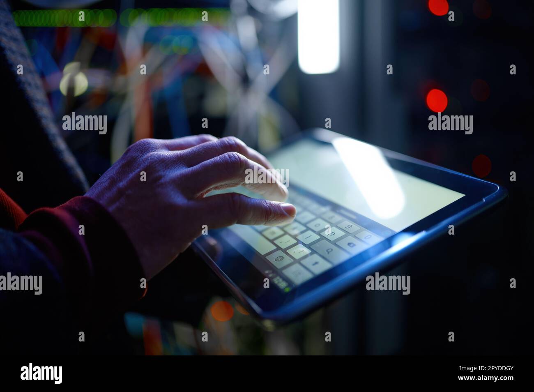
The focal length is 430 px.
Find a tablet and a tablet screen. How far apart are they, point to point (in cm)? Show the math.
Tablet: pixel (338, 223), depth ≈ 32.9 cm
Tablet screen: pixel (335, 209), depth ≈ 34.6 cm
Difference across the image ≈ 1.0 cm
Depth difference = 34.6 − 32.9 = 1.7 cm
Total distance = √(difference across the image² + depth difference²) = √(1.0² + 1.7²) = 2.0 cm
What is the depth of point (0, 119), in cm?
35.2
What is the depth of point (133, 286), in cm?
28.1
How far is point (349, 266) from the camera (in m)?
0.28
